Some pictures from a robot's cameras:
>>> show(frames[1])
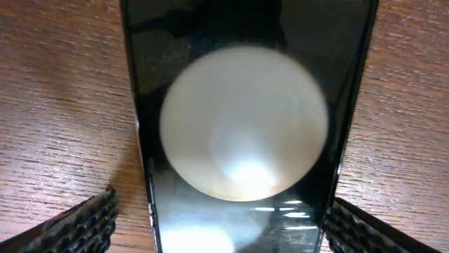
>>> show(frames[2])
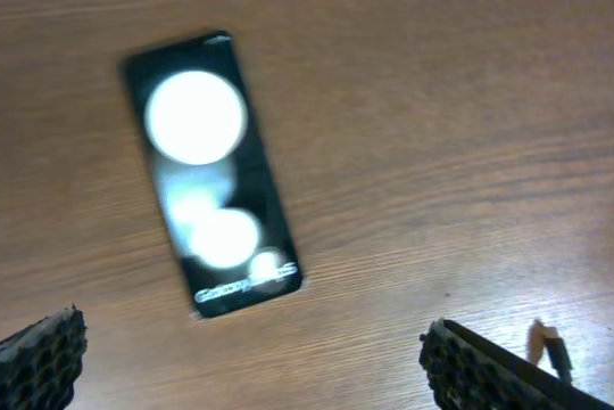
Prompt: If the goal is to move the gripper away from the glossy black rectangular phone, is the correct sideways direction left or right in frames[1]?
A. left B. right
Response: A. left

